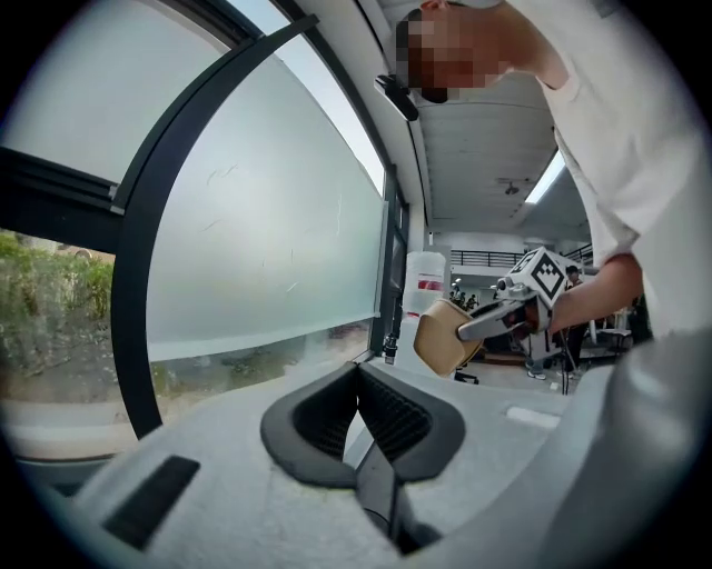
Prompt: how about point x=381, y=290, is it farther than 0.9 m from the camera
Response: Yes

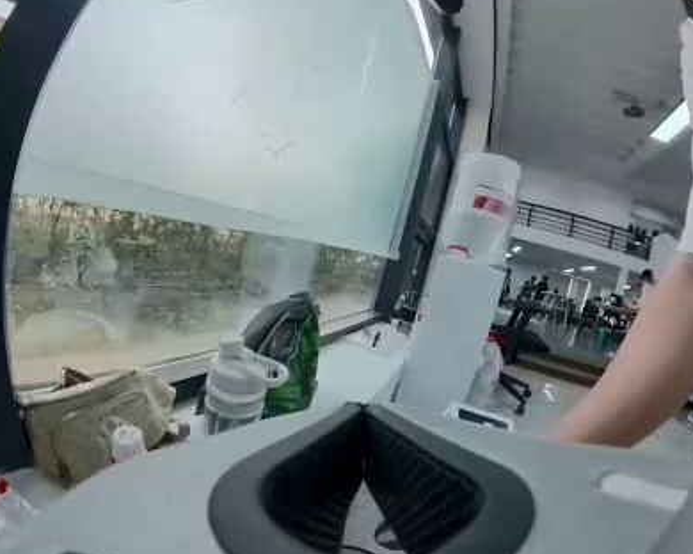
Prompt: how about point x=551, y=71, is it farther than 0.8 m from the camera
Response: Yes

